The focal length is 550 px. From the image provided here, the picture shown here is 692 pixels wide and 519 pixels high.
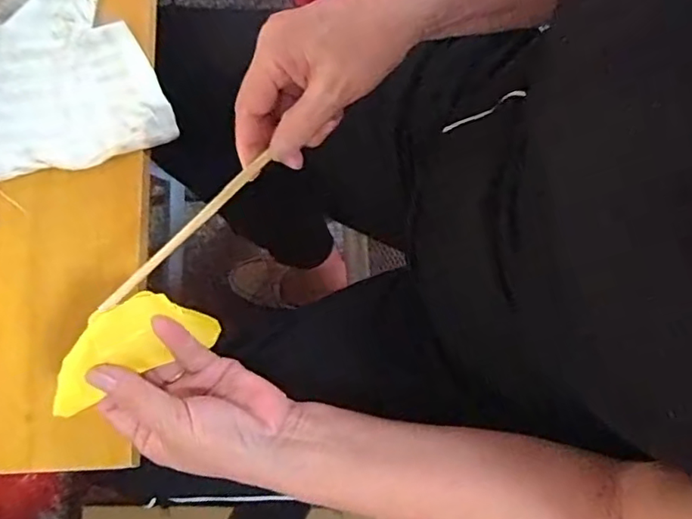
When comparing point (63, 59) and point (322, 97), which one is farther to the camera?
point (63, 59)

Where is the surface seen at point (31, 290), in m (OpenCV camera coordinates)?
(-0.234, 0.025, 0.427)

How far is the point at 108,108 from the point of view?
0.451 metres

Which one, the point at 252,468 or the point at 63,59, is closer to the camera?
the point at 252,468

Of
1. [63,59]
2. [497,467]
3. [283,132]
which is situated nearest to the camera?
[497,467]

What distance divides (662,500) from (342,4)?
31.9 centimetres

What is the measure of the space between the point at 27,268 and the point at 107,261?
62 millimetres

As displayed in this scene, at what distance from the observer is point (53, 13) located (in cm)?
48.2

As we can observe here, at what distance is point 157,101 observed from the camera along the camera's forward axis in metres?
0.459

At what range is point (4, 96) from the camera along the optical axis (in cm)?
46.4

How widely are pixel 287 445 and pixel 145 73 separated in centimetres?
31.5

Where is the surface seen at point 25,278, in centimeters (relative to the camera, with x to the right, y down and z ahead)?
(-23.9, 1.6, 43.0)

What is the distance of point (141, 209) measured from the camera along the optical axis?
1.416ft

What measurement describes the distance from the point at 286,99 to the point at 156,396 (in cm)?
19.3

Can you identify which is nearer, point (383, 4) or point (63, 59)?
point (383, 4)

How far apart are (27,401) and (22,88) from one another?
244 mm

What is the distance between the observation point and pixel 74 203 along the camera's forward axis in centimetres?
44.0

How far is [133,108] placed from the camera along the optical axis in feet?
1.481

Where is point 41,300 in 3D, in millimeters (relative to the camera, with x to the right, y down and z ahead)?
(-225, 32, 424)

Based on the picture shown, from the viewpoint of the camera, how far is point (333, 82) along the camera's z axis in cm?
32.6

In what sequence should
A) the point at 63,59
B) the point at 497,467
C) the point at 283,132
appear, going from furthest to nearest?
the point at 63,59, the point at 283,132, the point at 497,467

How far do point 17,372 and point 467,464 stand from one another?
326 mm

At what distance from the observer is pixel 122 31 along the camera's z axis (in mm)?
466
